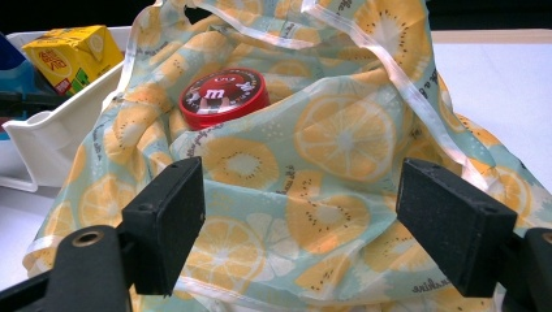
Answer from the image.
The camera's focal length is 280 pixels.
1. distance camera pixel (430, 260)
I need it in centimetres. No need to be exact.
13 cm
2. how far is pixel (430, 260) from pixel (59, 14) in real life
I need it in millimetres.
1651 mm
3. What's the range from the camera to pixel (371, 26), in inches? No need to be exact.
6 in
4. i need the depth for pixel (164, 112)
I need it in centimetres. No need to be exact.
23 cm
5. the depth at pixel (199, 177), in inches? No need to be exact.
4 in
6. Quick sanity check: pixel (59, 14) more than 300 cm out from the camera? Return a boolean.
false
